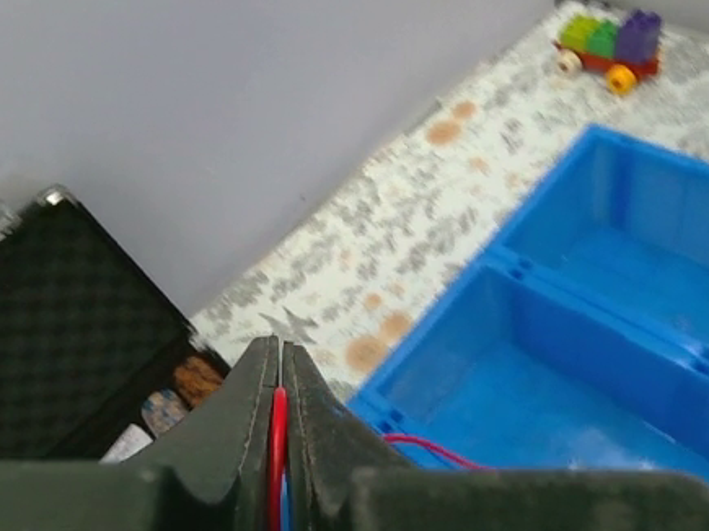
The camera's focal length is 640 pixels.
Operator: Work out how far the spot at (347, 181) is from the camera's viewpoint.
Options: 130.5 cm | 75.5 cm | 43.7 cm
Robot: 75.5 cm
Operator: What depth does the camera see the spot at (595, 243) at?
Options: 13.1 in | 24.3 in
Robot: 24.3 in
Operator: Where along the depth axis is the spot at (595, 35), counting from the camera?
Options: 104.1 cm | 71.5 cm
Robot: 71.5 cm
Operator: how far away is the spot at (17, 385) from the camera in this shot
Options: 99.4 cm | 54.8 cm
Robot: 54.8 cm
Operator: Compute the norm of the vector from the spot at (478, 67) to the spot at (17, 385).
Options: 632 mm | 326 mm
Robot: 632 mm
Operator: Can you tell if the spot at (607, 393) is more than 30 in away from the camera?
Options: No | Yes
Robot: No
